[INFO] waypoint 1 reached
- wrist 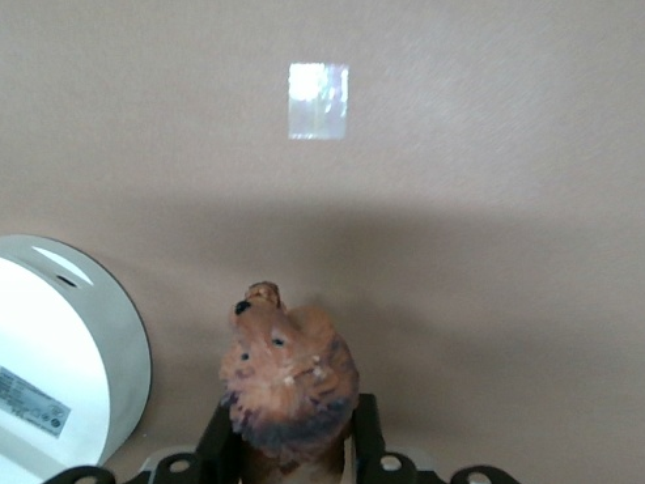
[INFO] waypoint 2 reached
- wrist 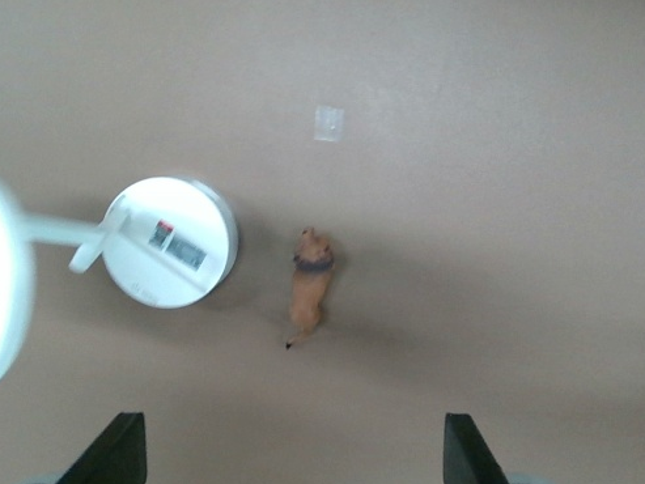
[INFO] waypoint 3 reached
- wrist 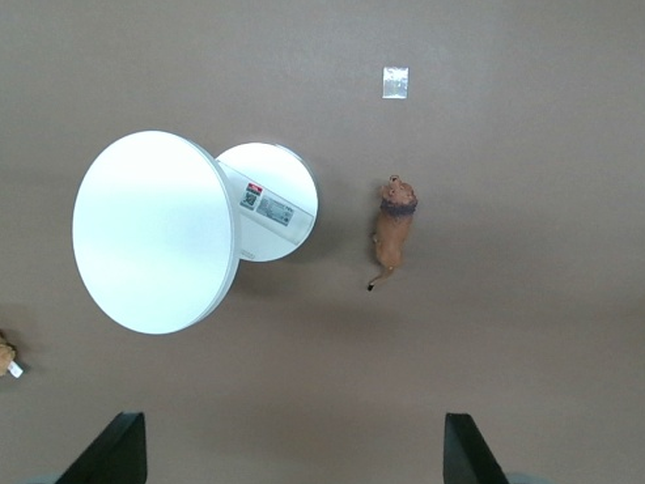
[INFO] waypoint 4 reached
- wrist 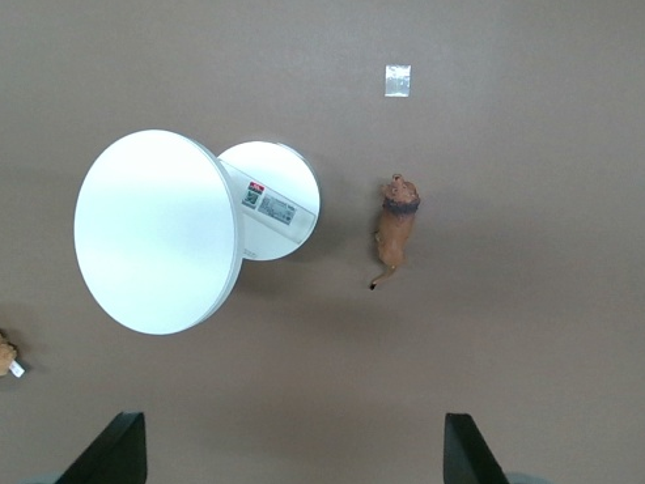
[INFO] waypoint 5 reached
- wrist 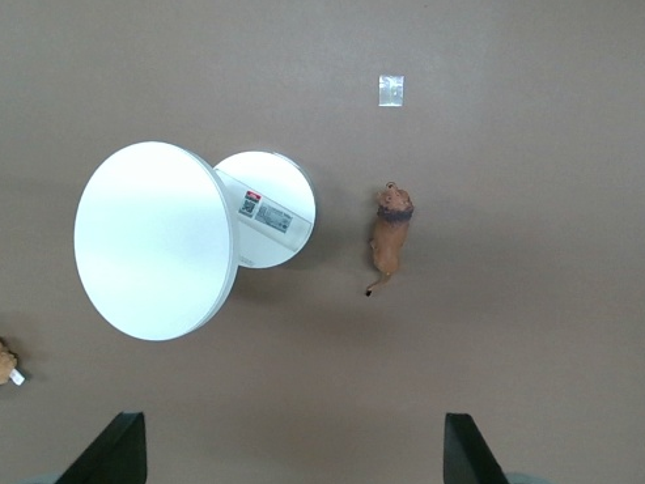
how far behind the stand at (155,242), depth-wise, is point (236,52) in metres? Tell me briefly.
About 0.212 m further away.
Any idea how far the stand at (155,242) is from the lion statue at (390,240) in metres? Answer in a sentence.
They're about 0.251 m apart.
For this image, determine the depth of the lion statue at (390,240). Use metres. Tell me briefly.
Roughly 0.483 m from the viewpoint.
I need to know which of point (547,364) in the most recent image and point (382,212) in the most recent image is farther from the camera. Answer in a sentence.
Point (547,364) in the most recent image is more distant.
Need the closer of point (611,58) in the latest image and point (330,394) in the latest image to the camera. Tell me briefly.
Point (611,58) in the latest image, it seems.
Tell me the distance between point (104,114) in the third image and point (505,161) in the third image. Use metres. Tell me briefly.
Roughly 0.412 m.
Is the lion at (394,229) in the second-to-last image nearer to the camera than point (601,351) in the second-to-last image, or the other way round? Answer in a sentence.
The lion at (394,229) in the second-to-last image is closer.
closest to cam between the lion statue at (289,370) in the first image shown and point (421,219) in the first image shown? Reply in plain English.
The lion statue at (289,370) in the first image shown, by the look of it.
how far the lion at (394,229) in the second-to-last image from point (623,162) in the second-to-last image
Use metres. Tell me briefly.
0.253 m
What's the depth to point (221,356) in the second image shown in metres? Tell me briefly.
Roughly 0.504 m.
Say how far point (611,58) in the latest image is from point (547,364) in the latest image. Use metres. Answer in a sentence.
It's about 0.330 m.
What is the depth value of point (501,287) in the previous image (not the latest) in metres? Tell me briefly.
Depth: 0.542 m.
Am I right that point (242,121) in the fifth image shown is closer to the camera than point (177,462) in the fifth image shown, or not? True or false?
True
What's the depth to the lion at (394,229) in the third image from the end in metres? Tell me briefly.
0.474 m from the camera.
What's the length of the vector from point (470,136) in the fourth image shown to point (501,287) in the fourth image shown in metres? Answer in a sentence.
My estimate is 0.164 m.
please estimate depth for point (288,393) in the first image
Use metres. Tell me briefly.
Close to 0.112 m.
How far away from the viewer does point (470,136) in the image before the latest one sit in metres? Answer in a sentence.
The camera is 0.507 m from point (470,136) in the image before the latest one.
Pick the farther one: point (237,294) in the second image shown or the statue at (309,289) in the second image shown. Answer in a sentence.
Point (237,294) in the second image shown is the more distant one.
